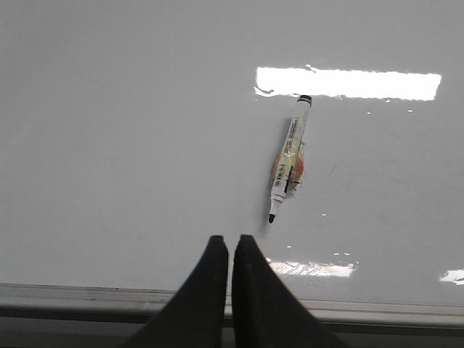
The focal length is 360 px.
What's the lateral misalignment of the marker relative to the jaws?

6.3 cm to the right

Forward gap along the gripper's pointing direction between gripper tips and the marker?

23.6 cm

